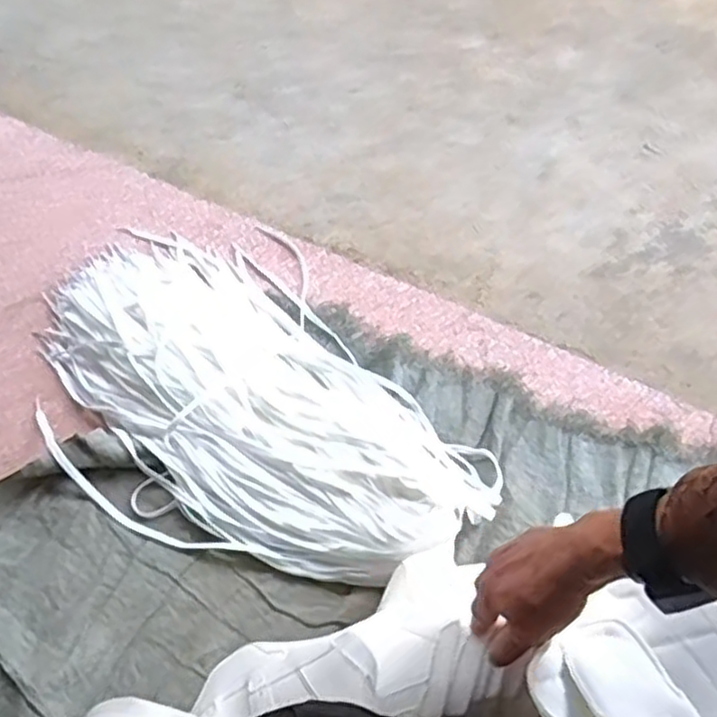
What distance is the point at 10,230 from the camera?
3.492ft

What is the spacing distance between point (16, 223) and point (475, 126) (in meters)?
0.79

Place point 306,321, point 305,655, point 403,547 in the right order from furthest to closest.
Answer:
point 306,321, point 403,547, point 305,655

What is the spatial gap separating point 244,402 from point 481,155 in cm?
67.4

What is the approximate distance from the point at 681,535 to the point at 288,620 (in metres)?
0.48

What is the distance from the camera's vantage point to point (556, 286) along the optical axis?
3.645 feet

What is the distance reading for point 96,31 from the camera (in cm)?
138.8

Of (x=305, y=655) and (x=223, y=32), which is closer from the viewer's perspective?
(x=305, y=655)

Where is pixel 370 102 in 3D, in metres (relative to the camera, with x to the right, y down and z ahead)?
(0.022, -0.470, 1.324)

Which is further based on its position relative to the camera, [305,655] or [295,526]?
[295,526]

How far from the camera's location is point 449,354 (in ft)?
3.20

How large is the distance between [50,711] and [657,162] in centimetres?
123.9

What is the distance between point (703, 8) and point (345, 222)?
100.7cm

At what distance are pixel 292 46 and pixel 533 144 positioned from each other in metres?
0.50

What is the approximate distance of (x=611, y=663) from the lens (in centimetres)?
55.5

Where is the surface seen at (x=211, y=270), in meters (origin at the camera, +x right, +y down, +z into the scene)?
(-0.208, -0.125, 1.023)

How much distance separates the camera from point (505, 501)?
86.3 cm

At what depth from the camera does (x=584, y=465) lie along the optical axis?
0.90 m

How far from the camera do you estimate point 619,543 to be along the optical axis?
44.6cm

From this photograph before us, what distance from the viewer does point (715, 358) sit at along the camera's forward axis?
1060 millimetres

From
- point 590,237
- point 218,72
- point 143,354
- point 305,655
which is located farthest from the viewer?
point 218,72

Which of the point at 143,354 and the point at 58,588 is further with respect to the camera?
the point at 143,354

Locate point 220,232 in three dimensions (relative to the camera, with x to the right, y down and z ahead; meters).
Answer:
(-0.205, -0.187, 1.074)
